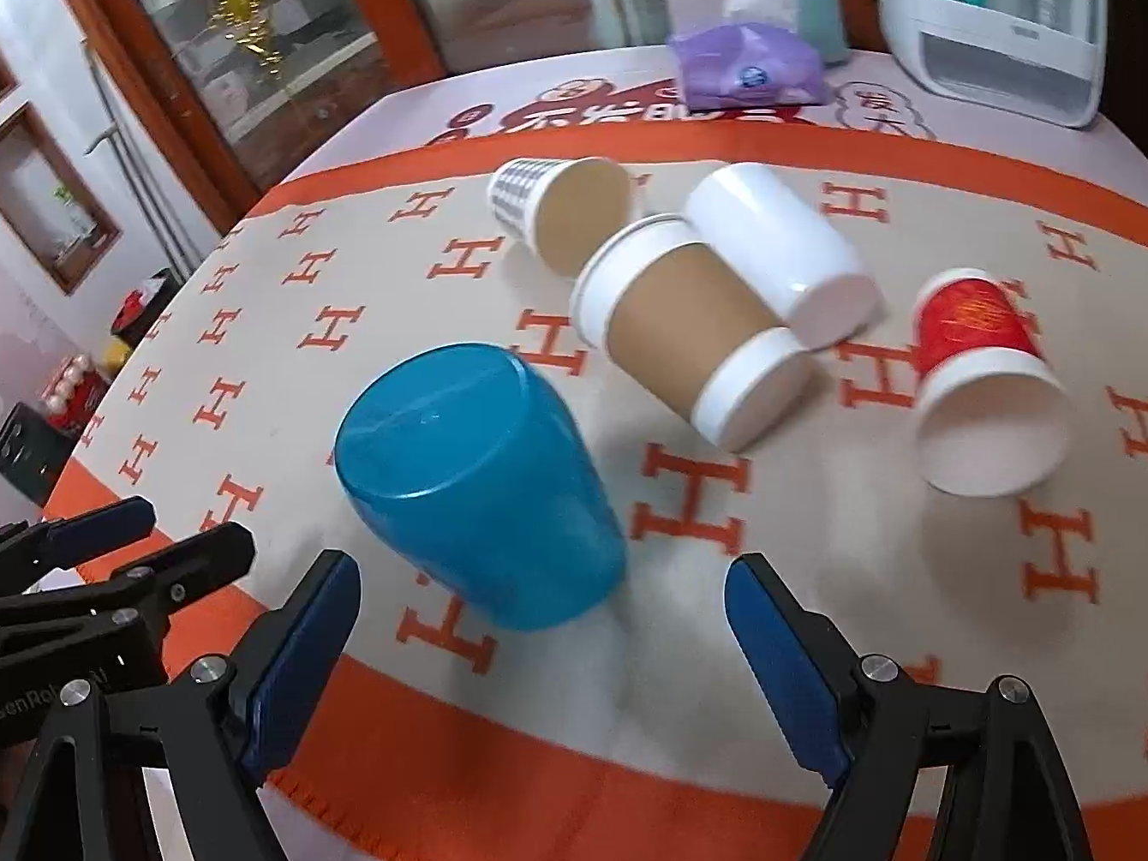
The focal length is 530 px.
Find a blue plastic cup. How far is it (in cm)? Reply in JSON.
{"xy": [459, 457], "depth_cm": 12.6}
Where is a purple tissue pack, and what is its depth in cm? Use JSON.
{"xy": [740, 62], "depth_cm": 36.5}
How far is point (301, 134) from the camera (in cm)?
137.8
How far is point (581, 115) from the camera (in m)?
0.47
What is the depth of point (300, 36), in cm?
128.7
